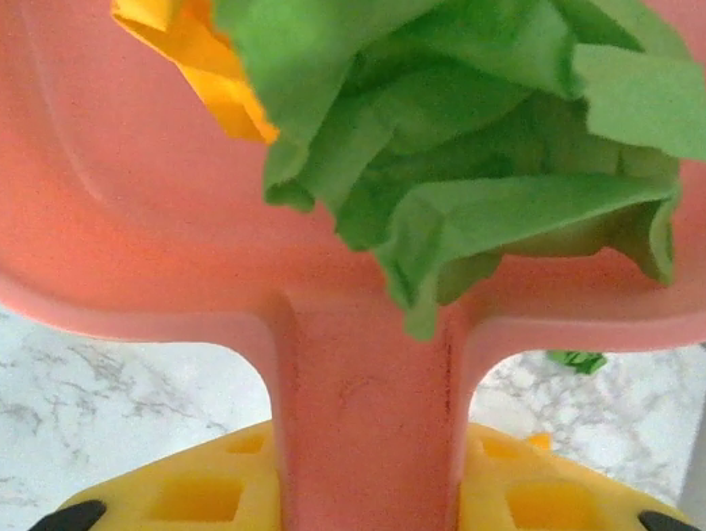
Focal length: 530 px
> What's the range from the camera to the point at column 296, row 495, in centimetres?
Maybe 8.1 cm.
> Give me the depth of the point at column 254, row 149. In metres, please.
I'd say 0.096 m.
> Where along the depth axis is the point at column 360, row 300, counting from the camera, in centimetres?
Looks like 7.6 cm.
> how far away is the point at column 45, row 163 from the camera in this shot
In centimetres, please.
Its depth is about 9.3 cm.
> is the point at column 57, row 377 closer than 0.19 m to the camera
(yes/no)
no
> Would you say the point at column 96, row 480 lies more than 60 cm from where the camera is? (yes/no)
no
